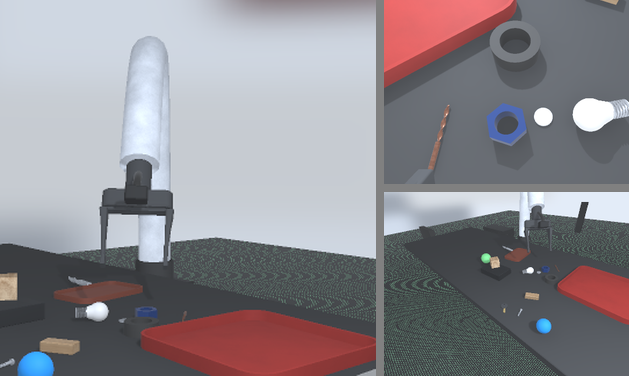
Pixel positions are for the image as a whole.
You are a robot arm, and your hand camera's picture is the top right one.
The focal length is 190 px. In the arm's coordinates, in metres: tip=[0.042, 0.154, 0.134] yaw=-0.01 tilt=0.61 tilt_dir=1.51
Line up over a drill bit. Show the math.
Drill bit: pixel (439, 138)
Spot straight below the gripper: (530, 178)
Offset right in the image ≈ -0.082 m
Offset up in the image ≈ 0.033 m
Image right, in the arm's axes = (cos(yaw), sin(yaw)) = (cos(-0.01), sin(-0.01)) = (1.000, -0.010)
Image up, in the arm's axes = (-sin(yaw), cos(yaw)) = (0.010, 1.000)
Move = offset right · image right + offset up · image up = -0.082 · (1.000, -0.010) + 0.033 · (0.010, 1.000) = (-0.082, 0.034) m
Target = tip + move = (0.042, 0.154) + (-0.082, 0.034) = (-0.040, 0.188) m
Length of the move = √((-0.082)² + 0.034²) = 0.089 m
Lined up before moving (within 0.02 m)? 0.089 ≥ 0.02, so no
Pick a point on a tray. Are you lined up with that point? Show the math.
Tray: pixel (425, 14)
Spot straight below the gripper: (530, 178)
Offset right in the image ≈ -0.124 m
Offset up in the image ≈ 0.177 m
Image right, in the arm's axes = (cos(yaw), sin(yaw)) = (cos(-0.01), sin(-0.01)) = (1.000, -0.010)
Image up, in the arm's axes = (-sin(yaw), cos(yaw)) = (0.010, 1.000)
Move = offset right · image right + offset up · image up = -0.124 · (1.000, -0.010) + 0.177 · (0.010, 1.000) = (-0.122, 0.178) m
Target = tip + move = (0.042, 0.154) + (-0.122, 0.178) = (-0.080, 0.332) m
Length of the move = √((-0.122)² + 0.178²) = 0.216 m
Lined up (within 0.02 m)? 0.216 ≥ 0.02, so no
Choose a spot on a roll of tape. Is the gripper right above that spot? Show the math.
Roll of tape: pixel (512, 34)
Spot straight below the gripper: (530, 178)
Offset right in the image ≈ -0.020 m
Offset up in the image ≈ 0.146 m
Image right, in the arm's axes = (cos(yaw), sin(yaw)) = (cos(-0.01), sin(-0.01)) = (1.000, -0.010)
Image up, in the arm's axes = (-sin(yaw), cos(yaw)) = (0.010, 1.000)
Move = offset right · image right + offset up · image up = -0.020 · (1.000, -0.010) + 0.146 · (0.010, 1.000) = (-0.019, 0.146) m
Target = tip + move = (0.042, 0.154) + (-0.019, 0.146) = (0.023, 0.300) m
Length of the move = √((-0.019)² + 0.146²) = 0.147 m
Lined up (within 0.02 m)? 0.147 ≥ 0.02, so no
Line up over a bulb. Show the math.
Bulb: pixel (599, 112)
Spot straight below the gripper: (530, 178)
Offset right in the image ≈ 0.057 m
Offset up in the image ≈ 0.051 m
Image right, in the arm's axes = (cos(yaw), sin(yaw)) = (cos(-0.01), sin(-0.01)) = (1.000, -0.010)
Image up, in the arm's axes = (-sin(yaw), cos(yaw)) = (0.010, 1.000)
Move = offset right · image right + offset up · image up = 0.057 · (1.000, -0.010) + 0.051 · (0.010, 1.000) = (0.058, 0.050) m
Target = tip + move = (0.042, 0.154) + (0.058, 0.050) = (0.100, 0.204) m
Length of the move = √(0.058² + 0.050²) = 0.077 m
Lined up before moving (within 0.02 m)? 0.077 ≥ 0.02, so no
